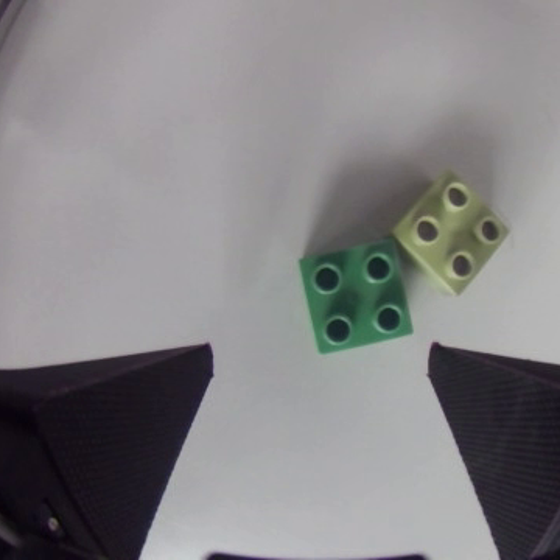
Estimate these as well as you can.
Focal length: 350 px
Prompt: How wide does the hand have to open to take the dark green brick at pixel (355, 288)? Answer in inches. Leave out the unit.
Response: 1.2

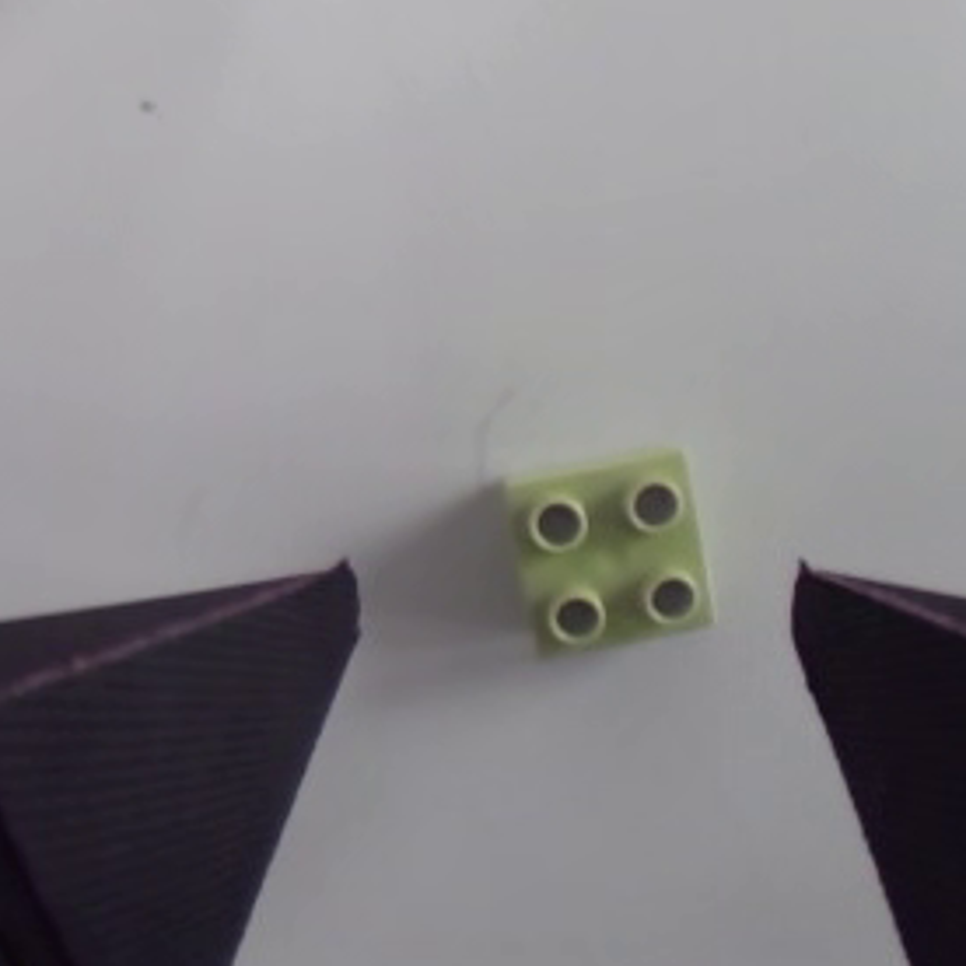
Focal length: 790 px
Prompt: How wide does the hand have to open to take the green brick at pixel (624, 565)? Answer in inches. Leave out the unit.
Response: 1.2

